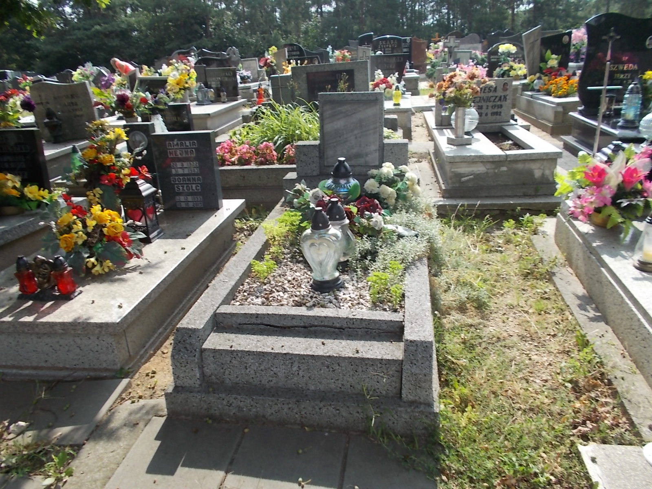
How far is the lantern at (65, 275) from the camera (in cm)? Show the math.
Opposite edges: (55, 256), (70, 296)
Actual size ≈ 19.1 cm
Size in the image = √((70 − 55)² + (296 − 256)²) = 43 px
Focal length ≈ 490 px
Distance = focal length × actual size / size in the image = 490 × 19.1 / 43 = 217.7 cm
